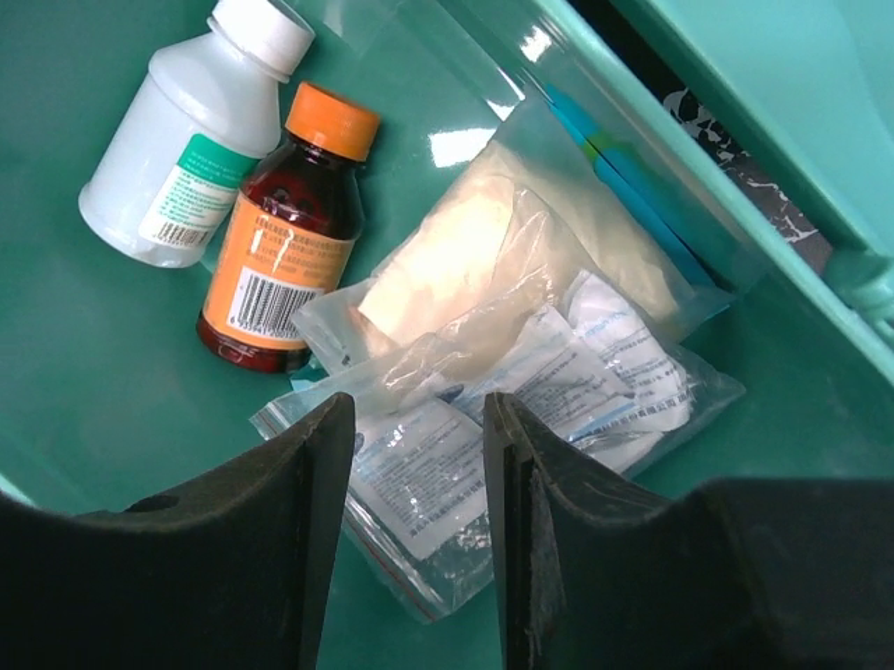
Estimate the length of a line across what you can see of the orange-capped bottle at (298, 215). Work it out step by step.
True size ≈ 9.7 cm
Endpoints: (237, 363), (346, 100)
Size in pixels = √((346 - 237)² + (363 - 100)²) = 285 px
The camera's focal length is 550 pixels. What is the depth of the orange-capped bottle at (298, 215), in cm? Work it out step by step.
Distance = focal length · true size / size in pixels = 550 · 9.7 / 285 = 18.7 cm
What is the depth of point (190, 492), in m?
0.079
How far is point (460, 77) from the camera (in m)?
0.195
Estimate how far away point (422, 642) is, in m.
0.172
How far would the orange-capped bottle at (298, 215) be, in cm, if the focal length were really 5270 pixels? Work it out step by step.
Distance = focal length · true size / size in pixels = 5270 · 9.7 / 285 = 179.4 cm
